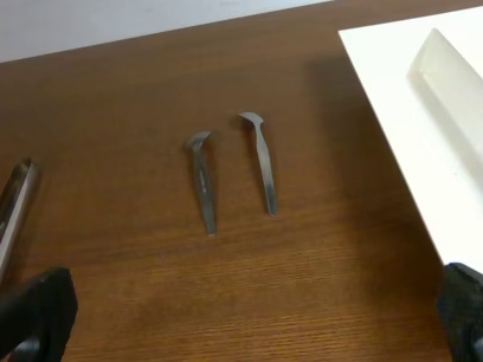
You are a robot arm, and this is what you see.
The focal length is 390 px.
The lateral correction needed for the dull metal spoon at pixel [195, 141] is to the left.
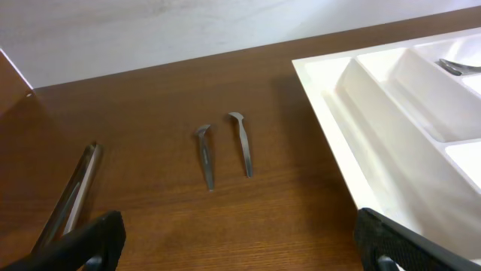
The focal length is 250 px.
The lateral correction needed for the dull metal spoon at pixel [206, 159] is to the left.
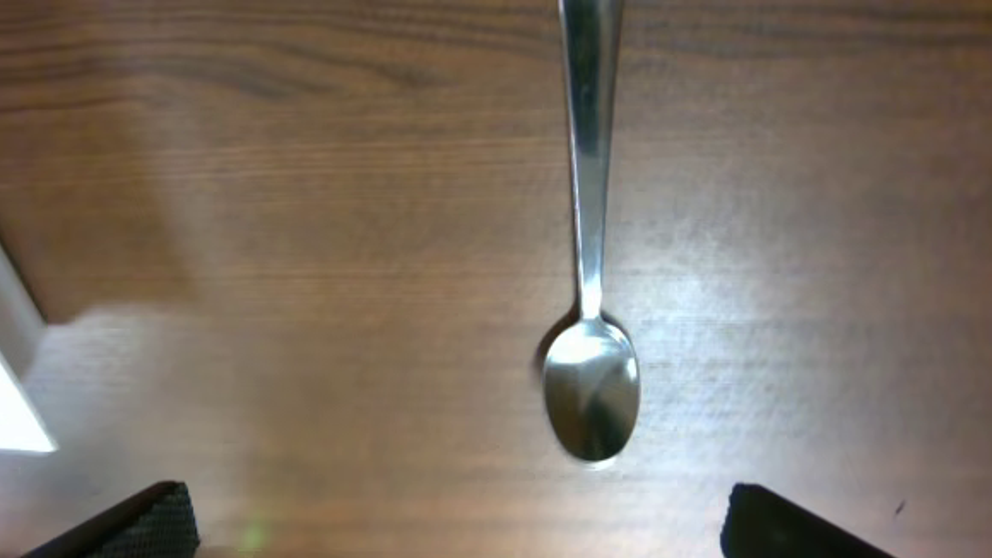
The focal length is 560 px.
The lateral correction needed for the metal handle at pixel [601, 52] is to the right.
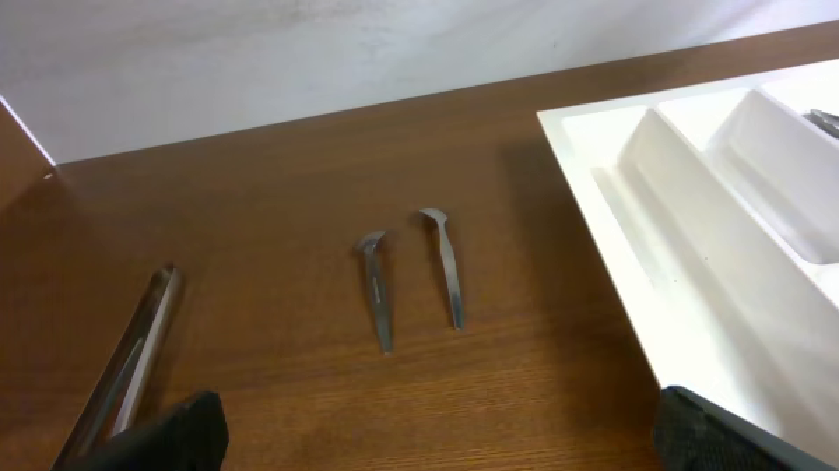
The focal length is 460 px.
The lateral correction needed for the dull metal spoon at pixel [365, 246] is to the left.
